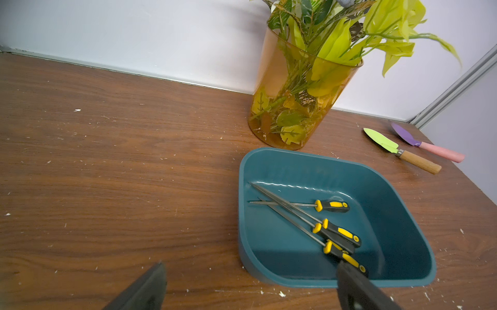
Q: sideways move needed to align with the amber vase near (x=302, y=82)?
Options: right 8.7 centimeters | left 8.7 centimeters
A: right 8.7 centimeters
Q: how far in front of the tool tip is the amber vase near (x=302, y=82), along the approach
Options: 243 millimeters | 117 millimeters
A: 243 millimeters
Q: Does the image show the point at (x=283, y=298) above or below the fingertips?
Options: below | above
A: below
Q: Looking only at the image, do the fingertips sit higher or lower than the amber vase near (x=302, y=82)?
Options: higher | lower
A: lower
